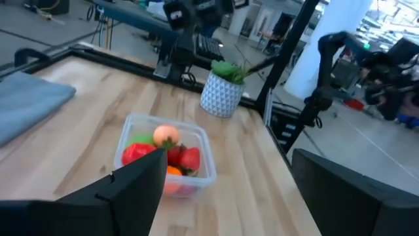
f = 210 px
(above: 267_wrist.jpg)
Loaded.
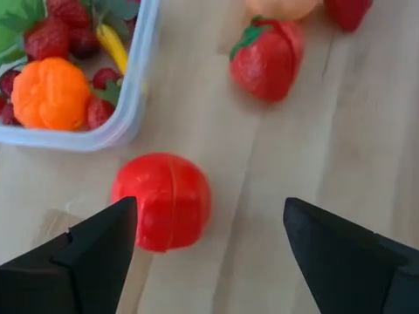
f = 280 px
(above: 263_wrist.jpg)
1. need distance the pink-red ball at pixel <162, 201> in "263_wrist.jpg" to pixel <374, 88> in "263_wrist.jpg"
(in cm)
16.3 centimetres or so.
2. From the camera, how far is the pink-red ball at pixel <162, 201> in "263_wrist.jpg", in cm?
I'd estimate 13.4 centimetres.
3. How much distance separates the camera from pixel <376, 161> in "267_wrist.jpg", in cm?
The depth is 281.2 centimetres.
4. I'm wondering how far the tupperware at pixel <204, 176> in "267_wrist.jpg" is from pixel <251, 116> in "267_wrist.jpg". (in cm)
I get 37.7 centimetres.
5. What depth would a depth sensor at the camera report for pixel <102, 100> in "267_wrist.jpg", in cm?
I'd estimate 52.1 centimetres.
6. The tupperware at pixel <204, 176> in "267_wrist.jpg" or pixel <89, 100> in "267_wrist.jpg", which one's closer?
The tupperware at pixel <204, 176> in "267_wrist.jpg" is nearer the lens.
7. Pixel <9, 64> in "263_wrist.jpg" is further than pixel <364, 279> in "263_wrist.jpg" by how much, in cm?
The gap is 14.6 centimetres.
